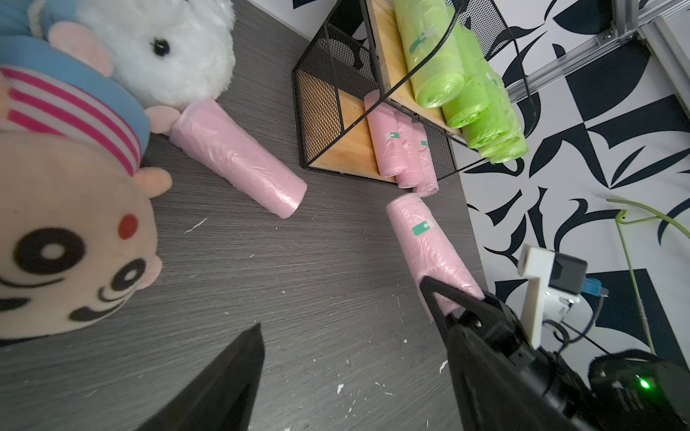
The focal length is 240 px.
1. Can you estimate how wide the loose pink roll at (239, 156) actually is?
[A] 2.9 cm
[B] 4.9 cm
[B]
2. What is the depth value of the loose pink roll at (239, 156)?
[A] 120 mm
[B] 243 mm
[B]
